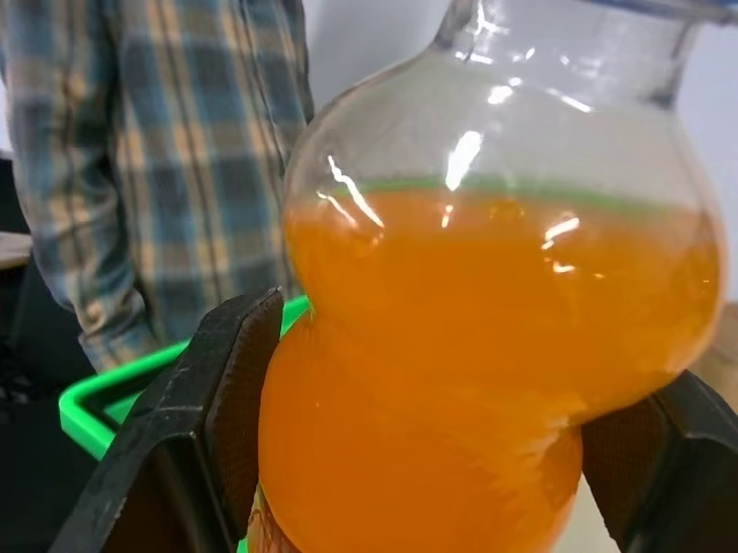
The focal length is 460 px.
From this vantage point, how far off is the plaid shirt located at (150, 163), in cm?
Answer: 54.3 centimetres
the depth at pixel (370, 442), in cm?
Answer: 6.8 centimetres
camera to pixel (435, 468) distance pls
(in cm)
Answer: 6.8 centimetres
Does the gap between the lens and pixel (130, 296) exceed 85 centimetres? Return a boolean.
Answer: False
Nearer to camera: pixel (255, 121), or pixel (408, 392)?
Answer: Pixel (408, 392)
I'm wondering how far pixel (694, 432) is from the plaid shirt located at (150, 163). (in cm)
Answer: 59.4 centimetres
